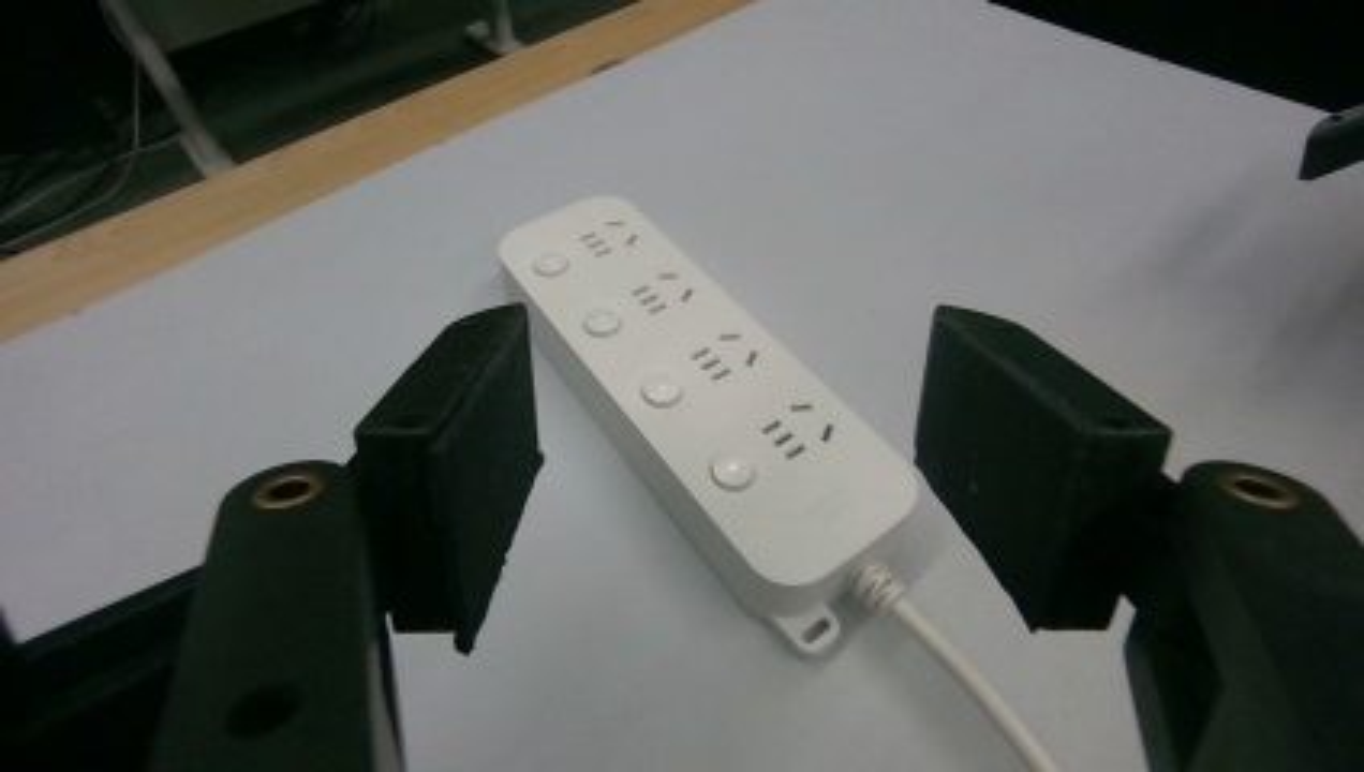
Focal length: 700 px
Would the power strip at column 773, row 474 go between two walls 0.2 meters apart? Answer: yes
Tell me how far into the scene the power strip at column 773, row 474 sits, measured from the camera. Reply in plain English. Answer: The z-distance from the camera to the power strip at column 773, row 474 is 235 millimeters.
